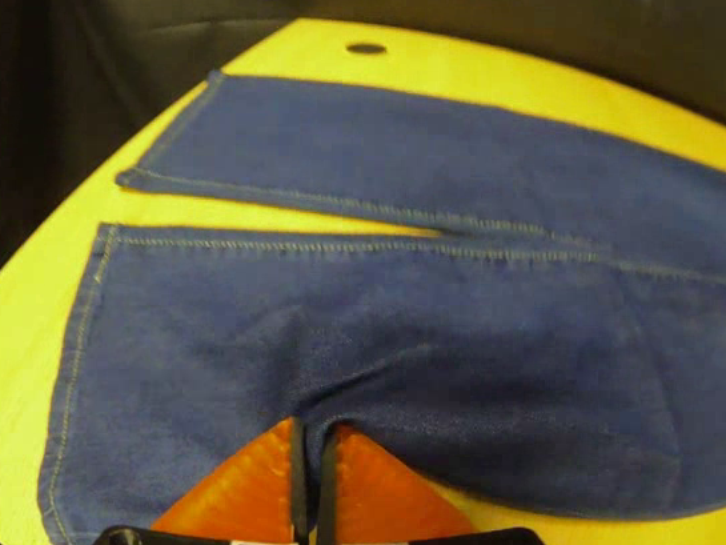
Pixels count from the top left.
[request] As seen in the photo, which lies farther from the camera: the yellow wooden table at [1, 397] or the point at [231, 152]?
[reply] The point at [231, 152] is the more distant one.
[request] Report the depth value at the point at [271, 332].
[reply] That's 17.2 cm.
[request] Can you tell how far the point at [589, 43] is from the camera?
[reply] Roughly 46.3 cm from the viewpoint.
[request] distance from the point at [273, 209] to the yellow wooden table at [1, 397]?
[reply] It comes to 17.7 cm.
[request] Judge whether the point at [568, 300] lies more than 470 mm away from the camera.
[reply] no
